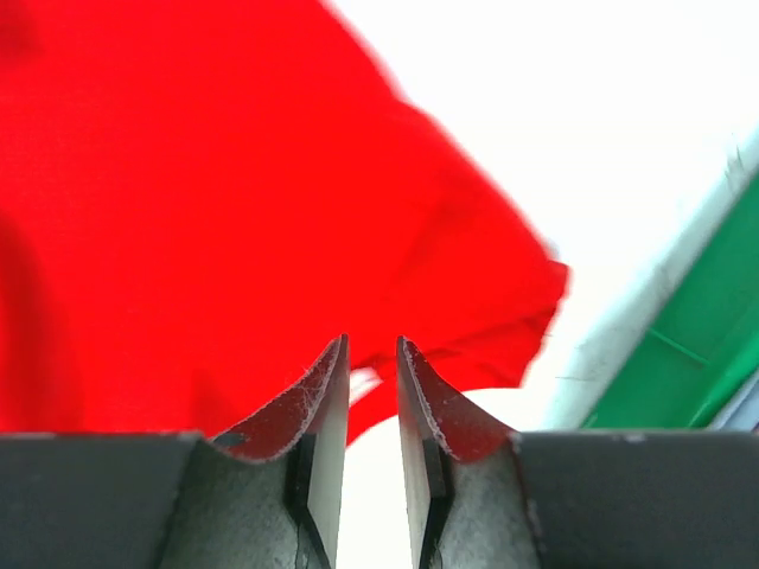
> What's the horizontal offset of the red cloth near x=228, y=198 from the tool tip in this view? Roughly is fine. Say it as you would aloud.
Left six centimetres
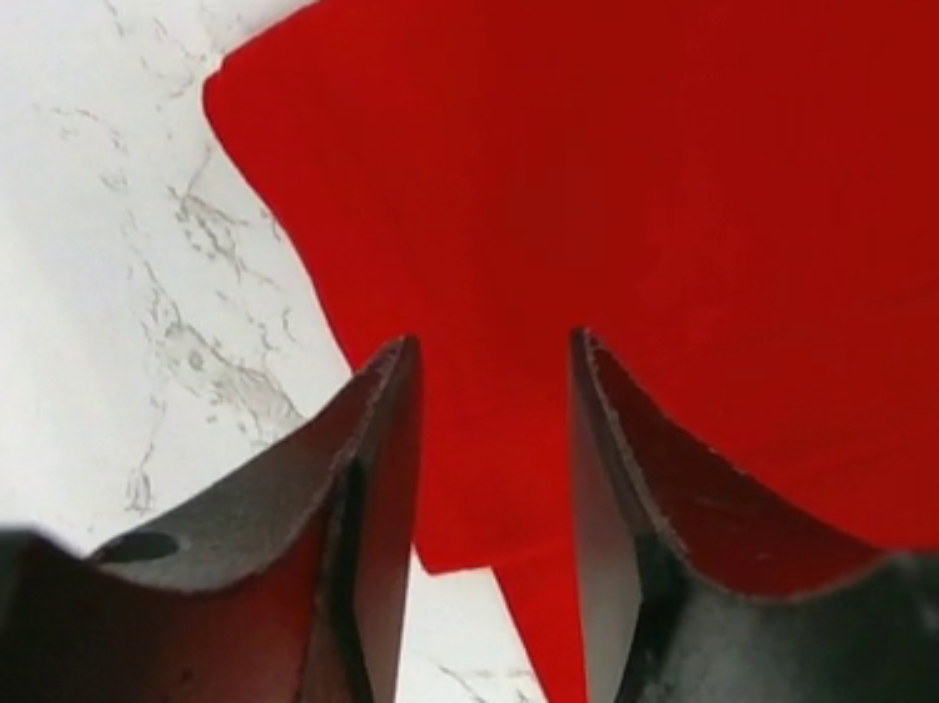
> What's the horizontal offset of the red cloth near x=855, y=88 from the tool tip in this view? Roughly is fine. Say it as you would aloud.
Right six centimetres
